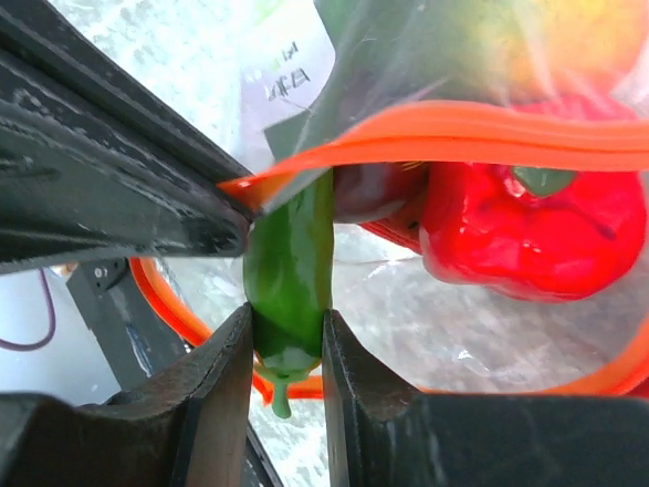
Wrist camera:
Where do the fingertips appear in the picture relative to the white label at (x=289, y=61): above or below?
Below
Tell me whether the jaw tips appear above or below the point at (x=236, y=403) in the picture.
Above
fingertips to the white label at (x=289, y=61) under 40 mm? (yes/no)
No
